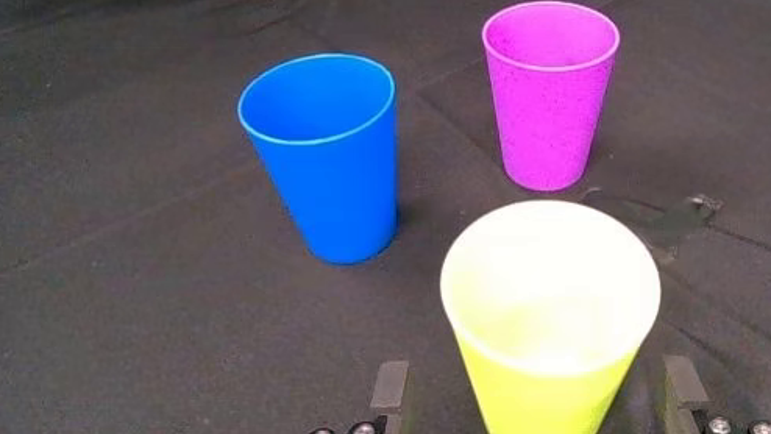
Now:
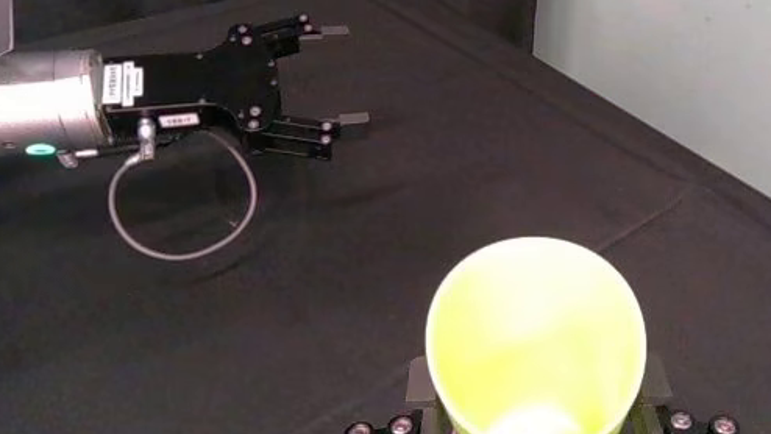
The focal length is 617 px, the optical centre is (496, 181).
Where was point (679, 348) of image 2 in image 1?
[680, 59]
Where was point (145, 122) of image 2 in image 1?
out of view
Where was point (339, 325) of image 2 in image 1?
[374, 54]
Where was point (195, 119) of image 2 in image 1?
out of view
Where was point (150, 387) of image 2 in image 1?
[213, 96]
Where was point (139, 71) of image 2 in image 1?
out of view
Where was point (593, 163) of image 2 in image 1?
out of view
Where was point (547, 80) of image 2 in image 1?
out of view
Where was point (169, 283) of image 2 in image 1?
[219, 36]
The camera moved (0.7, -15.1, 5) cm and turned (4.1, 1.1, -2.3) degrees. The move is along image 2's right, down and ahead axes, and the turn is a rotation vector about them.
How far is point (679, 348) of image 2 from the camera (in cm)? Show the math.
Match in image 1: (680, 59)
Lens distortion: small
Without the rotation = (680, 59) rotated by (-4.1, -1.1, 2.3) degrees = (669, 112)
Disparity in y = 112 − 348 = -236 px
Pixels from centre = 112 − 181 = -69 px
Depth = (focal length × move down − pixels from centre × move ahead) / disparity = (617 × (-15.1) − (-69) × 5) / (-236) = (-9316.7 − (-345)) / (-236) = -8971.7 / (-236) = 38.0 cm
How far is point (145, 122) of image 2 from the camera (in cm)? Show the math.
Match in image 1: out of view, so can't triangulate
Estimated depth ≈ 35.4 cm
